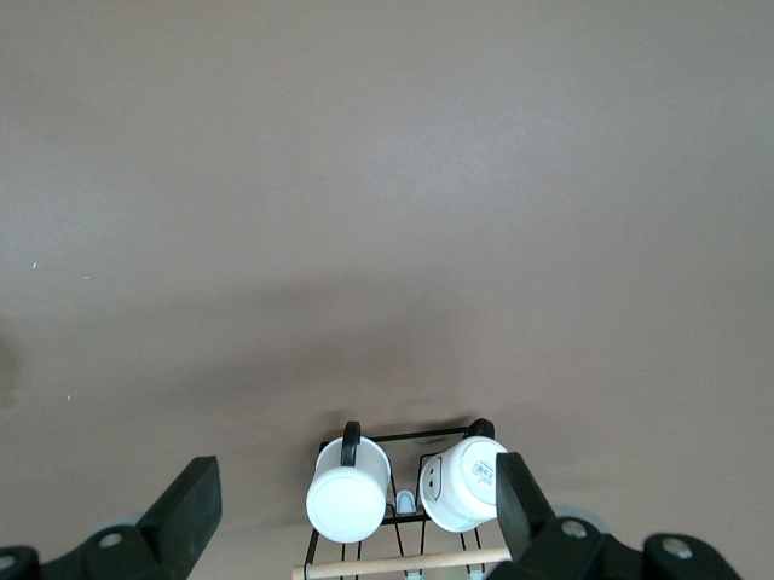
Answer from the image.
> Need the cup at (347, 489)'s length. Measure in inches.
I'd guess 4.5 inches.
